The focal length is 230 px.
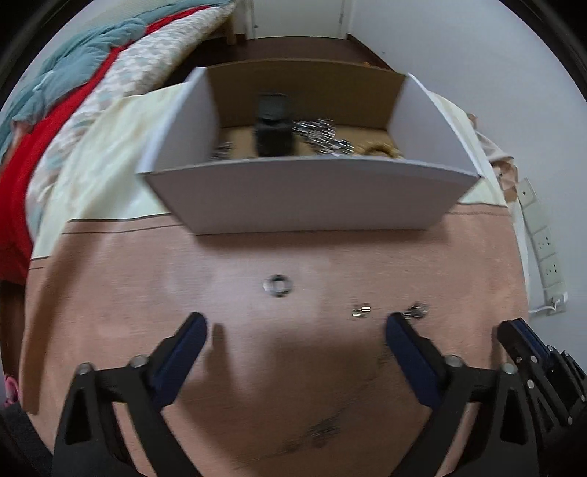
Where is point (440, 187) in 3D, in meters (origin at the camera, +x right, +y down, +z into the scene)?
(0.080, -0.034, 0.102)

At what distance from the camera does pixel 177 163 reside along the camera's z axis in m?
0.113

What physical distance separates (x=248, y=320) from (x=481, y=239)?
0.685 feet

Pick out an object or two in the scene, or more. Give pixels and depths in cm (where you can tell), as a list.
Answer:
- dark ring (277,286)
- white cardboard box (303,195): 10.9 cm
- small silver earring (360,310): 13.3 cm
- black watch (273,124): 12.1 cm
- pendant (414,310): 13.0 cm

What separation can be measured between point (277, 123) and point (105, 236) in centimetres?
16.7

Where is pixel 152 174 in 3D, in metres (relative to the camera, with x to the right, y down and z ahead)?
(-0.065, -0.034, 0.083)

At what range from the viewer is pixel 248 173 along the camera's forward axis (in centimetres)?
9.1

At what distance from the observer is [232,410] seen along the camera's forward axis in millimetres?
107

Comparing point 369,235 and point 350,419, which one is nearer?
point 350,419

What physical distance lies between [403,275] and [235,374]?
0.127m

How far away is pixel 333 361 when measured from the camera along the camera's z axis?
0.121m

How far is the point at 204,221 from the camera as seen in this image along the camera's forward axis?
130mm

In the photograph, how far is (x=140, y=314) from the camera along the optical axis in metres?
0.125

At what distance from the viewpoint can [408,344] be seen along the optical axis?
3.31 inches

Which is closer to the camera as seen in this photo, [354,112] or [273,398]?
[273,398]

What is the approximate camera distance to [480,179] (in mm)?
91

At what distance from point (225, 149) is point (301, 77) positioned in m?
0.090

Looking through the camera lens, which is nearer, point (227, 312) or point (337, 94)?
point (227, 312)
